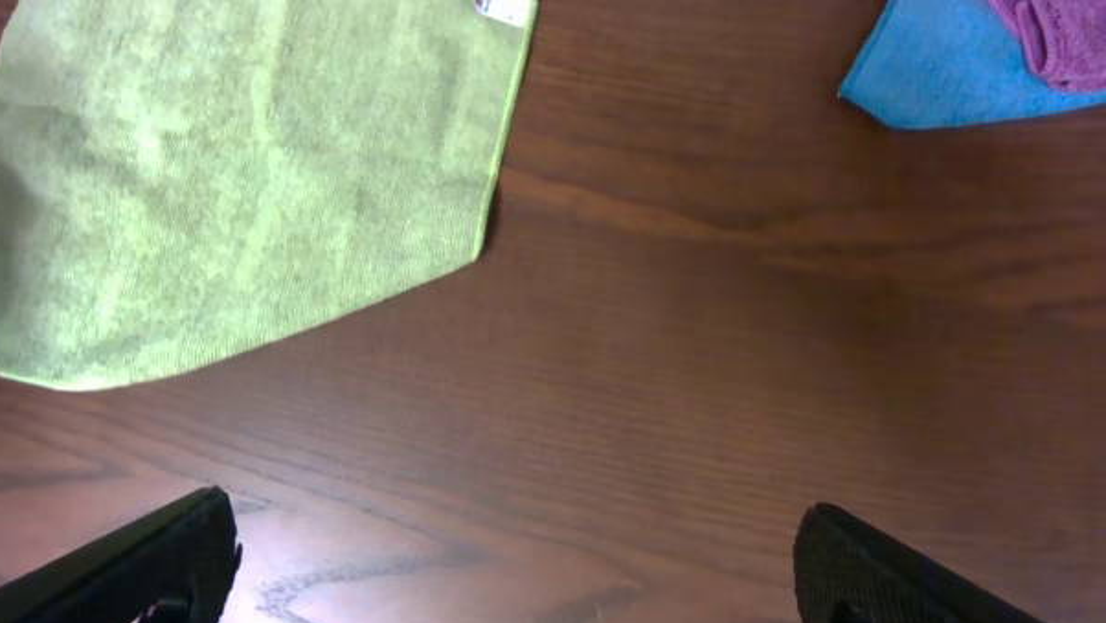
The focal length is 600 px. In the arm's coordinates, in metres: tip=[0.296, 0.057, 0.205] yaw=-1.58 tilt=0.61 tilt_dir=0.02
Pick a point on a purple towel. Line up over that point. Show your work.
Purple towel: pixel (1072, 48)
Spot straight below the gripper: (522, 469)
Gap right in the image ≈ 0.273 m
Gap up in the image ≈ 0.209 m
Image right, in the arm's axes = (cos(yaw), sin(yaw)) = (cos(-1.58), sin(-1.58)) = (-0.009, -1.000)
Image up, in the arm's axes = (-sin(yaw), cos(yaw)) = (1.000, -0.009)
Move = gap right × image right + gap up × image up = 0.273 × (-0.009, -1.000) + 0.209 × (1.000, -0.009) = (0.207, -0.275) m
New position = tip + move = (0.296, 0.057) + (0.207, -0.275) = (0.503, -0.218) m
Length of the move = √(0.207² + (-0.275)²) = 0.344 m
Already lined up (within 0.02 m)? 0.344 ≥ 0.02, so no
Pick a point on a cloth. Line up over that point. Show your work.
Cloth: pixel (226, 175)
Spot straight below the gripper: (522, 469)
Gap right in the image ≈ -0.164 m
Gap up in the image ≈ 0.157 m
Image right, in the arm's axes = (cos(yaw), sin(yaw)) = (cos(-1.58), sin(-1.58)) = (-0.009, -1.000)
Image up, in the arm's axes = (-sin(yaw), cos(yaw)) = (1.000, -0.009)
Move = gap right × image right + gap up × image up = -0.164 × (-0.009, -1.000) + 0.157 × (1.000, -0.009) = (0.158, 0.163) m
New position = tip + move = (0.296, 0.057) + (0.158, 0.163) = (0.454, 0.220) m
Length of the move = √(0.158² + 0.163²) = 0.227 m
Already lined up (within 0.02 m)? 0.227 ≥ 0.02, so no
